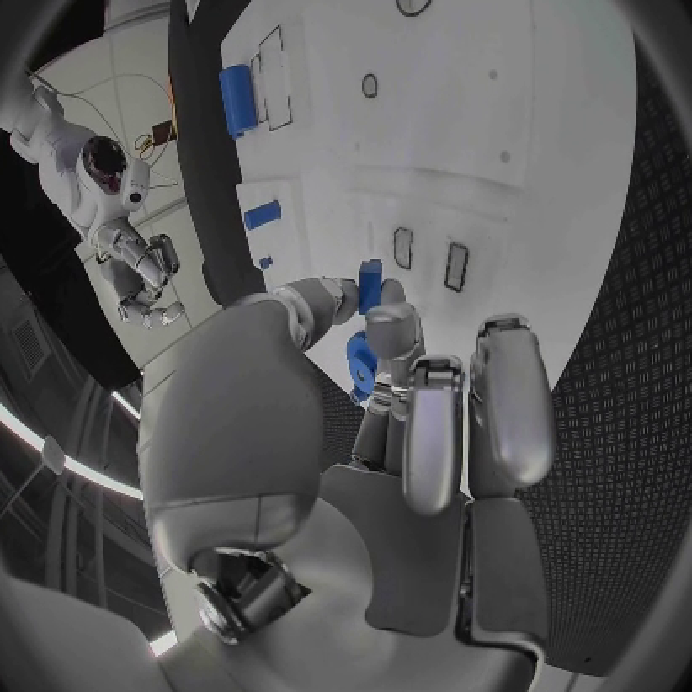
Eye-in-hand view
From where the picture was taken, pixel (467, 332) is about 130 mm away.
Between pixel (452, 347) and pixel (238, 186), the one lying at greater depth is pixel (238, 186).
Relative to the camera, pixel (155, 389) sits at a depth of 1893 mm.
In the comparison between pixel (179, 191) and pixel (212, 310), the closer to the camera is pixel (179, 191).
